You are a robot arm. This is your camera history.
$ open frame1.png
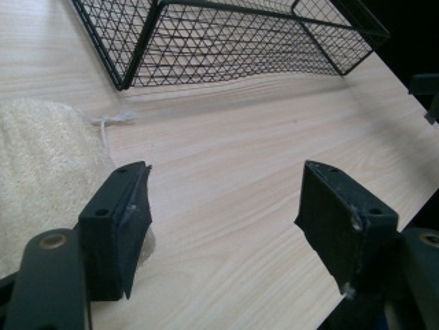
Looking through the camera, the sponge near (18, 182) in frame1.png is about 4.0 inches away.
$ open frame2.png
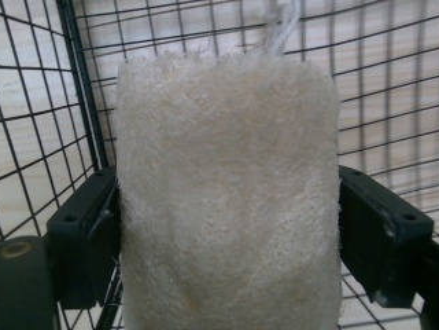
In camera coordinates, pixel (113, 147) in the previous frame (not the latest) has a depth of 7.5 inches.
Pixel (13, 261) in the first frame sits 3.5 inches from the camera.
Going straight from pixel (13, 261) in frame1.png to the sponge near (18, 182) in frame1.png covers 1.1 inches.
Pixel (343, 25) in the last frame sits 5.4 inches from the camera.
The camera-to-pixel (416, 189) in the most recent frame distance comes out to 6.2 inches.
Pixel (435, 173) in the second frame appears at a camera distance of 6.2 inches.
